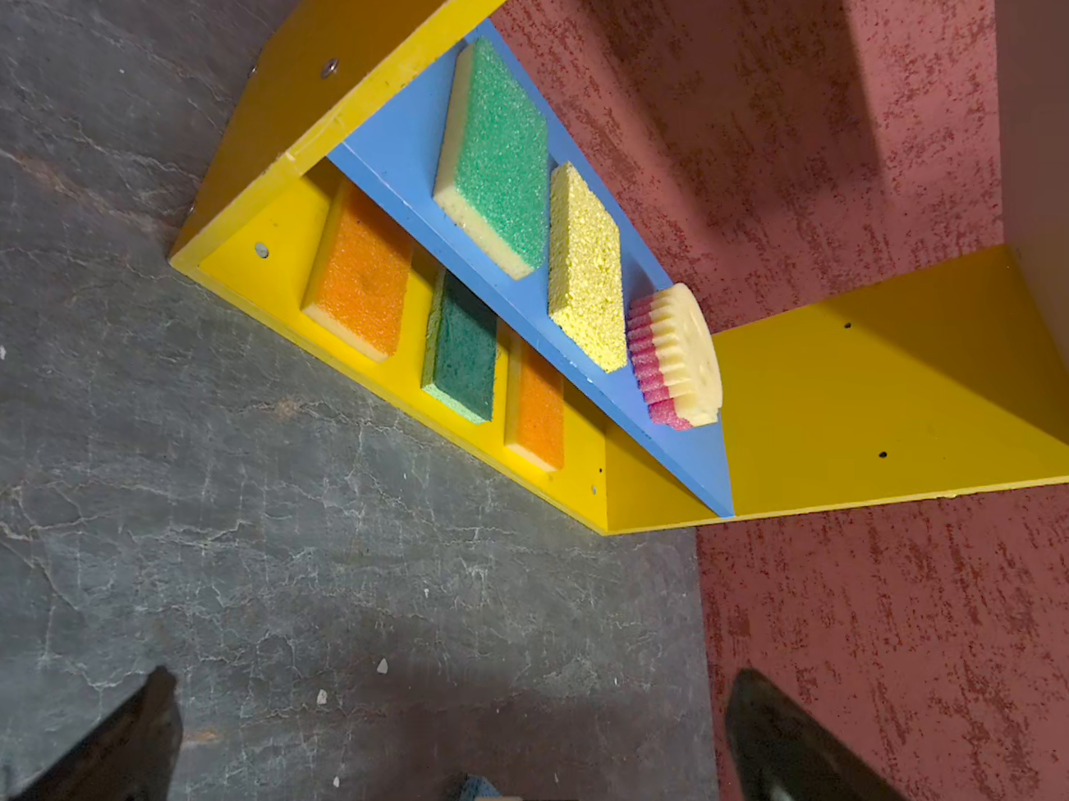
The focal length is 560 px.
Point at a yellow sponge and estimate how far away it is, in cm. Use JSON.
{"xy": [583, 254], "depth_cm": 36.5}
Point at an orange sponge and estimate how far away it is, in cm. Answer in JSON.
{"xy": [358, 281], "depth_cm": 38.0}
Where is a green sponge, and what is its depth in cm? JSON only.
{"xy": [489, 192], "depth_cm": 28.1}
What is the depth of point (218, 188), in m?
0.303
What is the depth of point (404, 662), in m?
0.374
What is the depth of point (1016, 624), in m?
0.638
